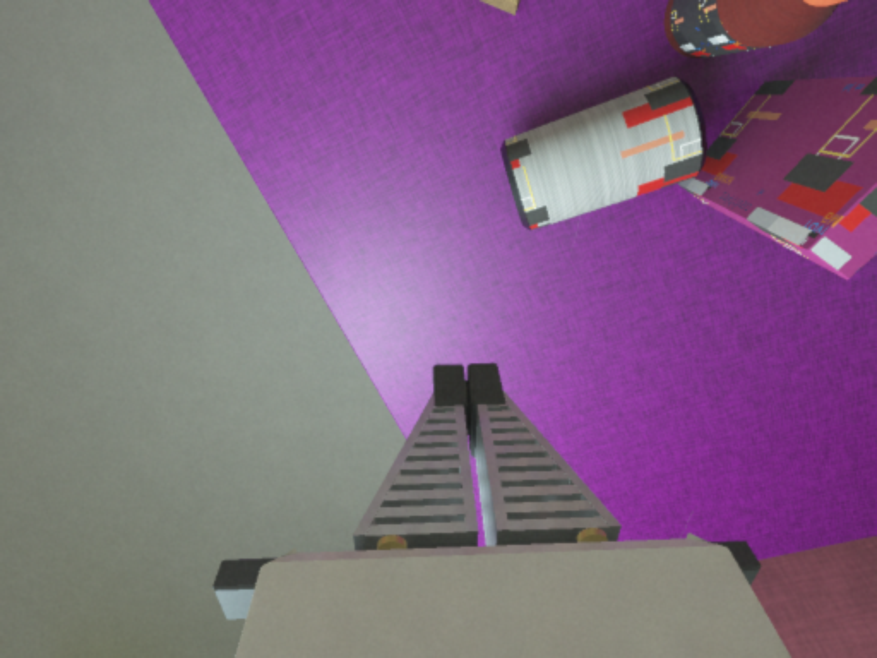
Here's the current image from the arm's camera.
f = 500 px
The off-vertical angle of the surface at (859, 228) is 90 deg.
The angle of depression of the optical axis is 64 deg.
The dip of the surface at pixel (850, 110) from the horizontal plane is 90 deg.
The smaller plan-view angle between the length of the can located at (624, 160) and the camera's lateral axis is 20 deg.
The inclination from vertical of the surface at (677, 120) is 71 deg.
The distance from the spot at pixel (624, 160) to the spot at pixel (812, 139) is 10 cm.
